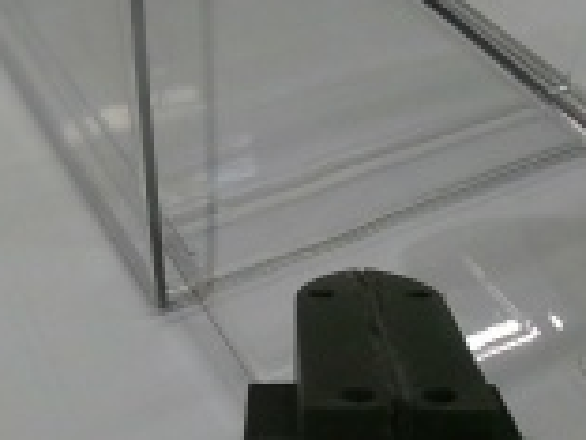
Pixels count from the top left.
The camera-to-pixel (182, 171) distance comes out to 22.7 centimeters.
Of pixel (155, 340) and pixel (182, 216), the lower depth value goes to pixel (155, 340).
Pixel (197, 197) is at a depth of 22.0 centimeters.
